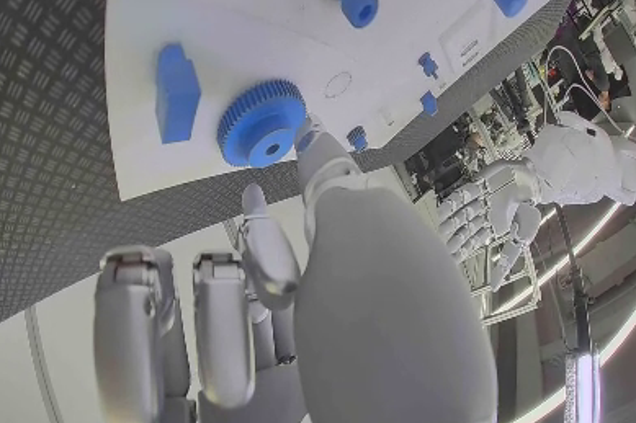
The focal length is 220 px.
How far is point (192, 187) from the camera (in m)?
0.165
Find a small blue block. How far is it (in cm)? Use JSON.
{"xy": [177, 90], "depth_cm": 6.0}
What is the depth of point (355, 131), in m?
0.235
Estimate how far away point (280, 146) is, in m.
0.140
